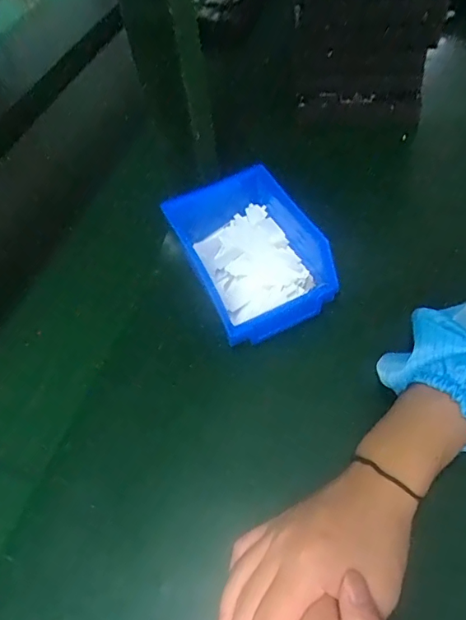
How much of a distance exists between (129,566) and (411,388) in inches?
9.13

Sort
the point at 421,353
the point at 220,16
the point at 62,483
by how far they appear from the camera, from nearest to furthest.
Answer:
the point at 421,353
the point at 62,483
the point at 220,16

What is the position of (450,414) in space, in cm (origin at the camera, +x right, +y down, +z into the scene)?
(14.3, 6.9, 32.2)

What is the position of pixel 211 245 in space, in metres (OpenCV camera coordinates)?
(-0.021, -0.063, 0.475)

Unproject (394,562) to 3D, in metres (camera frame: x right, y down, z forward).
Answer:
(0.094, 0.148, 0.286)

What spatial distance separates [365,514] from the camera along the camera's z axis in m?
0.30

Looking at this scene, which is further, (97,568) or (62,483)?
(62,483)

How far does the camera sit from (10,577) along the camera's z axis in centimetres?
34.4

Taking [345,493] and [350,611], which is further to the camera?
[345,493]

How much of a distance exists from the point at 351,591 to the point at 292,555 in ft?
0.12

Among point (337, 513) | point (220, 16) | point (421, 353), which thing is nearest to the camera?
point (337, 513)

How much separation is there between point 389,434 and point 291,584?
11.4 cm

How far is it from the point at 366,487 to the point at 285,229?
23.8 cm

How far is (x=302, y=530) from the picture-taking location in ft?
0.96

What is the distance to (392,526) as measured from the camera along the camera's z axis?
0.30 meters

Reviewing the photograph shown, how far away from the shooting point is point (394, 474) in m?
0.31

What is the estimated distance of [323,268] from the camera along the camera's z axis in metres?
0.41

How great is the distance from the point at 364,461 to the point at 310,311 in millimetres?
139

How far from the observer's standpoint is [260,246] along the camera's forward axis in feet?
1.50

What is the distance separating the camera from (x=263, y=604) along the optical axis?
27.8 cm

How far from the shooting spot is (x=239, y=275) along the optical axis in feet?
1.45

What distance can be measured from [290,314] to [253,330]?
3.5 cm
